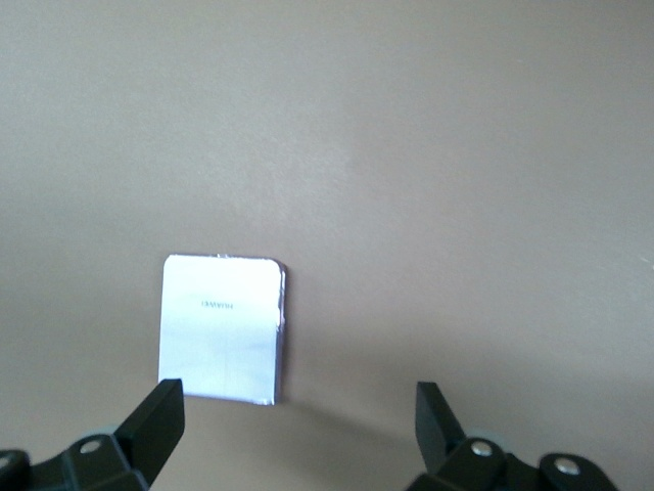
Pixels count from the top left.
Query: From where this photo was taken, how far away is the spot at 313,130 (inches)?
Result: roughly 10.0 in
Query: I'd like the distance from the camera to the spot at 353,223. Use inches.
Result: roughly 9.8 in
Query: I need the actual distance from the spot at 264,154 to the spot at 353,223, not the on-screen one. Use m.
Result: roughly 0.073 m
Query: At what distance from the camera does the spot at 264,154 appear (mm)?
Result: roughly 255 mm
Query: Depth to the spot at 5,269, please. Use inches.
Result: roughly 10.6 in
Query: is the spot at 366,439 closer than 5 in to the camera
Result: no
